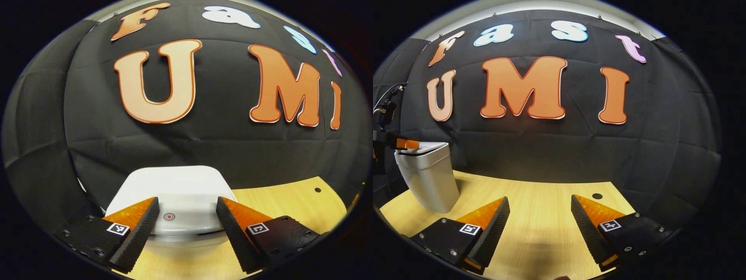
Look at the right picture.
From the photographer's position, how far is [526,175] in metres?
0.58

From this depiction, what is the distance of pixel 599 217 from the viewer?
0.09 m

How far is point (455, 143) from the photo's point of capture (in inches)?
18.37

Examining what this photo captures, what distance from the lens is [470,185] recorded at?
18.95 inches

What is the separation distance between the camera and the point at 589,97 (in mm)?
482

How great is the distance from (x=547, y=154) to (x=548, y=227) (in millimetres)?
346

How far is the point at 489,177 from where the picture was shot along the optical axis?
0.59 metres

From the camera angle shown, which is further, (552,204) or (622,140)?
(622,140)

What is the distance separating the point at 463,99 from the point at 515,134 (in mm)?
320

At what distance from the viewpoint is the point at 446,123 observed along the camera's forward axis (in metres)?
0.42

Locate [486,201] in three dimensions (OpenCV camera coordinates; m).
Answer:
(-0.303, 0.311, 0.408)

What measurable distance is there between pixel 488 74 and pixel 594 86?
45.0 centimetres

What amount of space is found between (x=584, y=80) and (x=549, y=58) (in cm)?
17.4

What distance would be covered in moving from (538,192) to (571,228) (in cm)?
26.6

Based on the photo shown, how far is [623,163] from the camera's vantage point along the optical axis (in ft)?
2.01

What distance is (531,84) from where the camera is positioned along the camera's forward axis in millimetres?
431

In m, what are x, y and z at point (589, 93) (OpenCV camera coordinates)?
(0.134, -0.217, 0.476)

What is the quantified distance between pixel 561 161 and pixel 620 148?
1.019 feet

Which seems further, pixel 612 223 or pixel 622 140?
pixel 622 140

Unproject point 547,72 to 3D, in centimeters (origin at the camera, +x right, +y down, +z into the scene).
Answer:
(-3.3, -30.3, 42.4)

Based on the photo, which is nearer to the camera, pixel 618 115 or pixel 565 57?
pixel 565 57
